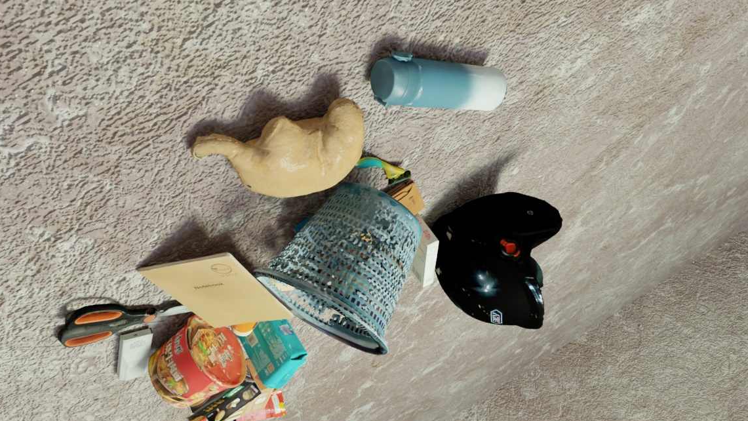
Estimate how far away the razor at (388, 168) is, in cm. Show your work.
Edge pixels: (360, 158), (409, 178)
Actual span parallel to the image plane: about 8.1 cm
Span in the image = sqrt((409 - 360)^2 + (178 - 158)^2) = 53 px
Focal length: about 600 px
Distance = focal length * actual span / span in the image = 600 * 8.1 / 53 = 91.7 cm
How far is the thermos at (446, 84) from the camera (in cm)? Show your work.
Edge pixels: (369, 79), (506, 83)
Actual span parallel to the image plane: about 18.6 cm
Span in the image = sqrt((506 - 369)^2 + (83 - 79)^2) = 137 px
Distance = focal length * actual span / span in the image = 600 * 18.6 / 137 = 81.5 cm
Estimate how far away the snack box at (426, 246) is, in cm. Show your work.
Edge pixels: (427, 225), (422, 287)
Actual span parallel to the image plane: about 11.8 cm
Span in the image = sqrt((427 - 422)^2 + (287 - 225)^2) = 62 px
Distance = focal length * actual span / span in the image = 600 * 11.8 / 62 = 114.2 cm
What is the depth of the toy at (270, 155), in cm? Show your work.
Edge pixels: (194, 157), (362, 110)
Actual span parallel to the image plane: about 22.0 cm
Span in the image = sqrt((362 - 194)^2 + (157 - 110)^2) = 174 px
Distance = focal length * actual span / span in the image = 600 * 22.0 / 174 = 75.9 cm
